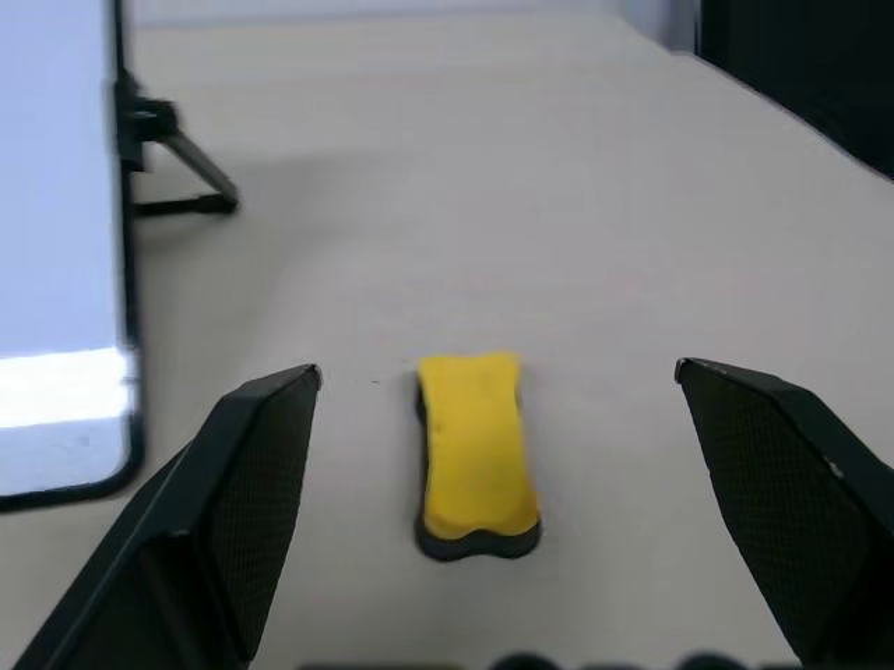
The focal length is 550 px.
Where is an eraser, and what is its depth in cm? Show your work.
Position in the image: (475, 450)
Endpoints: (423, 459), (523, 454)
Size in pixels = sqrt((523 - 423)**2 + (459 - 454)**2) = 100 px
Real size ~ 3.3 cm
Depth = focal length * real size / size in pixels = 550 * 3.3 / 100 = 18.1 cm
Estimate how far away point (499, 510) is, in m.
0.169
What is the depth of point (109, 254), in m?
0.188
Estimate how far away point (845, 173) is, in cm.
34.9
